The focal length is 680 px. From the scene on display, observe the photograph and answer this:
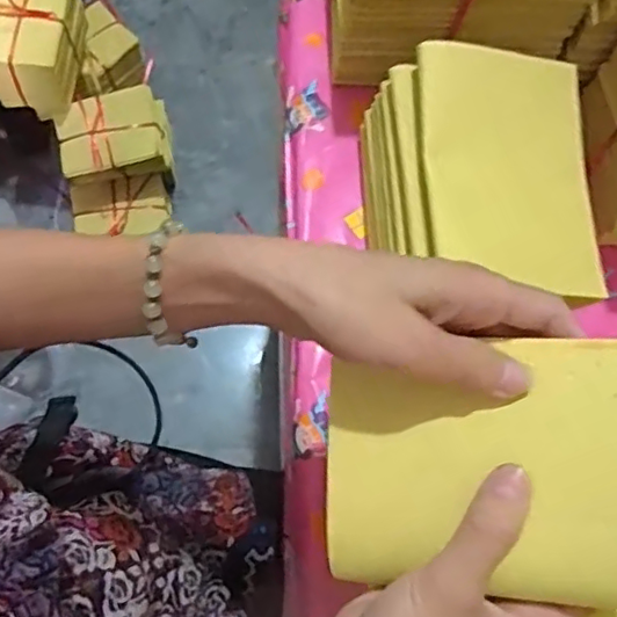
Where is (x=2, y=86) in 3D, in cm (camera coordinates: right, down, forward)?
(-46.1, -33.1, 101.1)

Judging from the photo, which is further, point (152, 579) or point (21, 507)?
point (152, 579)

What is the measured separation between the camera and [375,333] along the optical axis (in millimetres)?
266

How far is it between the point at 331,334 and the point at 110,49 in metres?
1.172

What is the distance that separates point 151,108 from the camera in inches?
43.15

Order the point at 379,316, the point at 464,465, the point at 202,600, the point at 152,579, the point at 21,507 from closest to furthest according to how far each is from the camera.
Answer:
the point at 379,316 → the point at 464,465 → the point at 21,507 → the point at 152,579 → the point at 202,600

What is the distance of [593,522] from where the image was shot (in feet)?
0.897

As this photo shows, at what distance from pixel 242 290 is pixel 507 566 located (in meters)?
0.158

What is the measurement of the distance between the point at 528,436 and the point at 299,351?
225 mm

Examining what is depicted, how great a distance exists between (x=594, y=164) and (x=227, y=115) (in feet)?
3.145

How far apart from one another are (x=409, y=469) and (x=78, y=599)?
0.897ft

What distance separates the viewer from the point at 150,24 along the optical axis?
1426mm

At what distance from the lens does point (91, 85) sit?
1.178m

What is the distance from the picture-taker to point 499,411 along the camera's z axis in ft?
0.974

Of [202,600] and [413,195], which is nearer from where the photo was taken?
[413,195]

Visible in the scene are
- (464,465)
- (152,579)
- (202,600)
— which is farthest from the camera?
(202,600)

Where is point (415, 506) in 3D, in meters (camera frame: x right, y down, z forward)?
(0.047, 0.088, 0.299)

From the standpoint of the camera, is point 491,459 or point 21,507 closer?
point 491,459

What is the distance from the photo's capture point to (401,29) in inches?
18.88

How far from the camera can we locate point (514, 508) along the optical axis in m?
0.275

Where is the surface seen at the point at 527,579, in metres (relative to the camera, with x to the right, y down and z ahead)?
(0.089, 0.112, 0.279)

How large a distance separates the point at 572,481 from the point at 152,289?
0.194 m

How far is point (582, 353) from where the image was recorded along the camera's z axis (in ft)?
0.960
